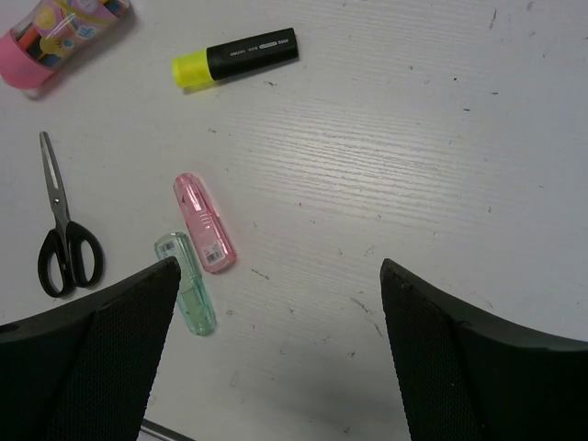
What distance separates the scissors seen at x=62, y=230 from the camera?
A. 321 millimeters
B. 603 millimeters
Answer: A
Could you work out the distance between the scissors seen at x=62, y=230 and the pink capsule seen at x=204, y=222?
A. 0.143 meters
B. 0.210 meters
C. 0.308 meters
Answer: A
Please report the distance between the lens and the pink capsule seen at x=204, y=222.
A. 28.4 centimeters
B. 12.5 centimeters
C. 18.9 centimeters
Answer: A
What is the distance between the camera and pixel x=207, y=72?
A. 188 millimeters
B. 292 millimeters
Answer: B
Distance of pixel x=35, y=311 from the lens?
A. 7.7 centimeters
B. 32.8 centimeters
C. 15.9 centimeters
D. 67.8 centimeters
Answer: B
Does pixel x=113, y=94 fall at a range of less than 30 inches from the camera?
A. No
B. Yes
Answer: B
